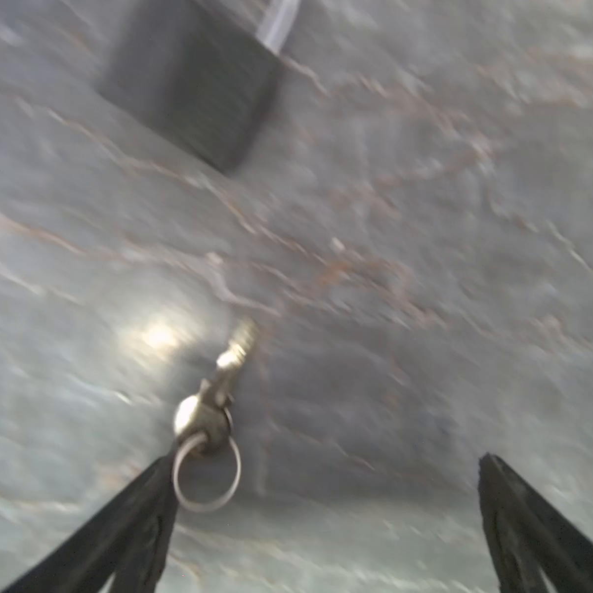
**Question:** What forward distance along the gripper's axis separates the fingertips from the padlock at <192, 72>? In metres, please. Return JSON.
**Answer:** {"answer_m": 0.024}

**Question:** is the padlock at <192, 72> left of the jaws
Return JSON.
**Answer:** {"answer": true}

